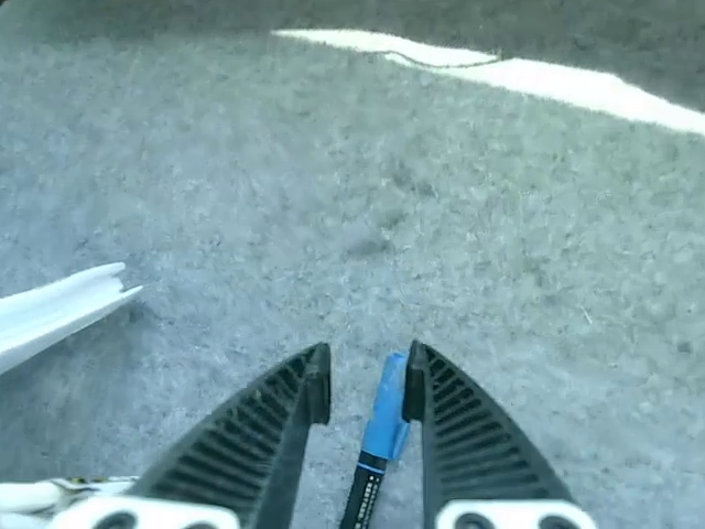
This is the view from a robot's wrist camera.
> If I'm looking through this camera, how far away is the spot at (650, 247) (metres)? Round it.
0.20 m
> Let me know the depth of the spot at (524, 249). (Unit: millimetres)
218 mm
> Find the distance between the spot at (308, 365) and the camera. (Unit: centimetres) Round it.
12 cm
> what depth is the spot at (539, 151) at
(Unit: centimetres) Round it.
24 cm
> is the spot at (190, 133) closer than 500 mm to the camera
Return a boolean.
true
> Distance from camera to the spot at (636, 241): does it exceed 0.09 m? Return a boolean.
true
